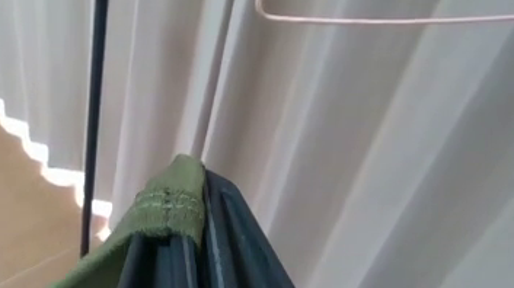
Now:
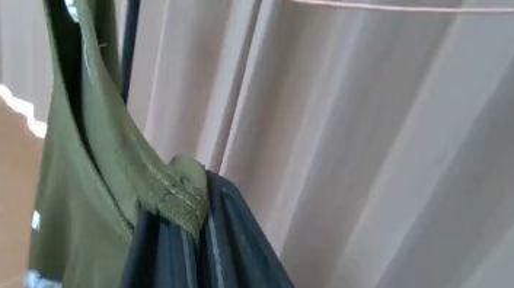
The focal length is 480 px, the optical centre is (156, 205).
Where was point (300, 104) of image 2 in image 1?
[278, 104]
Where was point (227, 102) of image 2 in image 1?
[203, 102]
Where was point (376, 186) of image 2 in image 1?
[357, 187]
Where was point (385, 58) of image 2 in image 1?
[363, 60]
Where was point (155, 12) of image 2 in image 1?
[124, 9]
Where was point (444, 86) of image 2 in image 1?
[423, 87]
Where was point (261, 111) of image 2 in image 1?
[238, 112]
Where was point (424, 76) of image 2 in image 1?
[403, 77]
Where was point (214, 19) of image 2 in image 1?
[186, 19]
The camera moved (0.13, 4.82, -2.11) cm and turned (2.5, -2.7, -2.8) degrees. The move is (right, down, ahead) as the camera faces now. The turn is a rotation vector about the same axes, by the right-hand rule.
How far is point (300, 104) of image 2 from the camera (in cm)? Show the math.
Same point in image 1: (278, 104)
Lens distortion: small
Corrected for the turn = (278, 104) rotated by (-2.5, 2.7, 2.8) degrees = (306, 131)
Disparity in y = 131 − 104 = 27 px
Pixels from centre = 131 − 205 = -74 px
Depth = (focal length × move down − pixels from centre × move ahead) ÷ disparity = (480 × 4.82 − (-74) × (-2.11)) ÷ 27 = (2313.6 − 156.14) ÷ 27 = 2157.46 ÷ 27 = 79.9 cm
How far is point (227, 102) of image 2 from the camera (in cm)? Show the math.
Same point in image 1: (203, 102)
Lens distortion: small
Corrected for the turn = (203, 102) rotated by (-2.5, 2.7, 2.8) degrees = (230, 126)
Disparity in y = 126 − 102 = 24 px
Pixels from centre = 126 − 205 = -79 px
Depth = (focal length × move down − pixels from centre × move ahead) ÷ disparity = (480 × 4.82 − (-79) × (-2.11)) ÷ 24 = (2313.6 − 166.69) ÷ 24 = 2146.91 ÷ 24 = 89.5 cm
